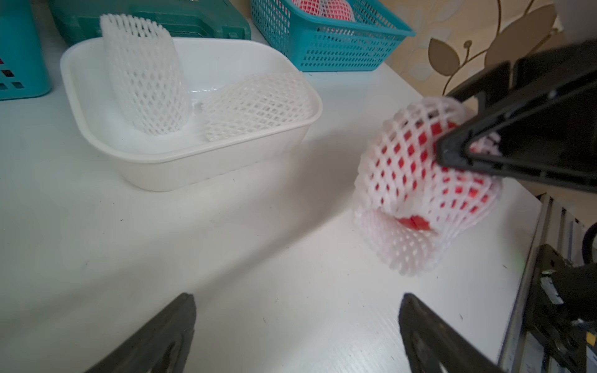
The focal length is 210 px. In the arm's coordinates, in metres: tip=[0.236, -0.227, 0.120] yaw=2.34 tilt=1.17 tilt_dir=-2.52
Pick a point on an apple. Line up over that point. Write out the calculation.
Apple: pixel (414, 223)
Going straight down, the gripper lands at: (255, 331)
Offset right in the image ≈ 0.080 m
Offset up in the image ≈ 0.048 m
Image right, in the arm's axes = (cos(yaw), sin(yaw)) = (cos(2.34), sin(2.34)) = (-0.696, 0.718)
Image up, in the arm's axes = (-sin(yaw), cos(yaw)) = (-0.718, -0.696)
Move = offset right * image right + offset up * image up = 0.080 * (-0.696, 0.718) + 0.048 * (-0.718, -0.696) = (-0.090, 0.024) m
New position = tip + move = (0.236, -0.227) + (-0.090, 0.024) = (0.146, -0.203) m
Distance to move = sqrt((-0.090)^2 + 0.024^2) = 0.093 m
Lined up already (within 0.02 m)? 0.093 >= 0.02, so no
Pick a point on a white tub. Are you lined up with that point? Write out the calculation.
White tub: pixel (225, 151)
Going straight down, the gripper lands at: (255, 331)
Offset right in the image ≈ -0.055 m
Offset up in the image ≈ 0.133 m
Image right, in the arm's axes = (cos(yaw), sin(yaw)) = (cos(2.34), sin(2.34)) = (-0.696, 0.718)
Image up, in the arm's axes = (-sin(yaw), cos(yaw)) = (-0.718, -0.696)
Move = offset right * image right + offset up * image up = -0.055 * (-0.696, 0.718) + 0.133 * (-0.718, -0.696) = (-0.057, -0.132) m
New position = tip + move = (0.236, -0.227) + (-0.057, -0.132) = (0.179, -0.359) m
Distance to move = sqrt((-0.057)^2 + (-0.132)^2) = 0.144 m
Lined up (within 0.02 m)? 0.144 >= 0.02, so no
